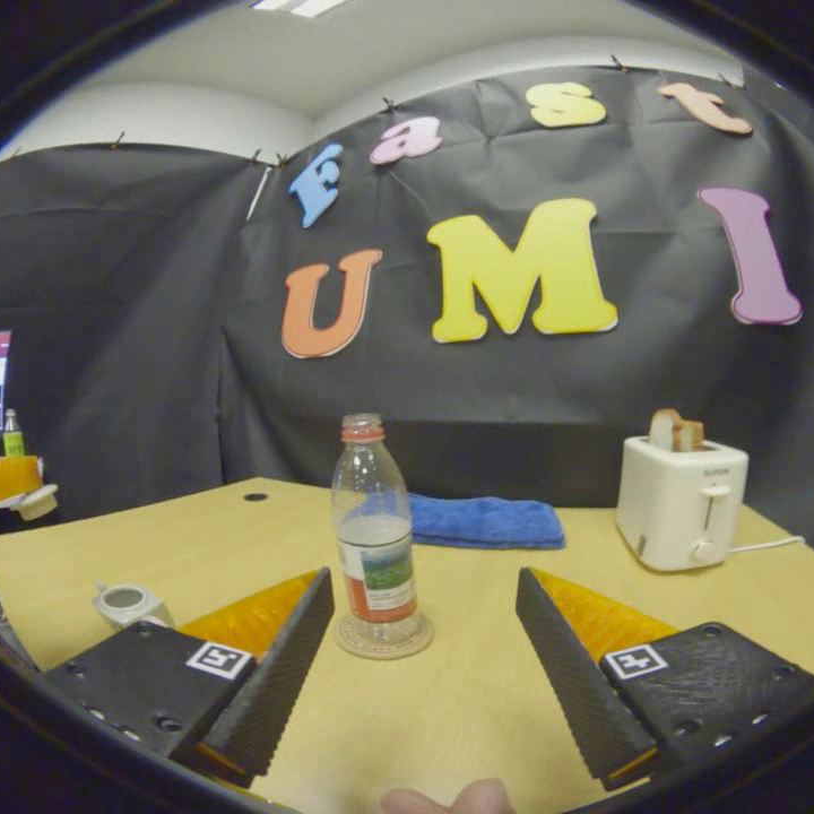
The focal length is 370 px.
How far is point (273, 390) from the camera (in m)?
0.920
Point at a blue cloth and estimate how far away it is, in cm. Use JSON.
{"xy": [484, 521], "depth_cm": 54.0}
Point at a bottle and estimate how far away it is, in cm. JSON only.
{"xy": [367, 487], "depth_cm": 24.7}
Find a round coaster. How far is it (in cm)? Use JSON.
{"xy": [358, 646], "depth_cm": 26.3}
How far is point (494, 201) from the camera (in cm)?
61.7
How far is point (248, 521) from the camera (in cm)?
61.5
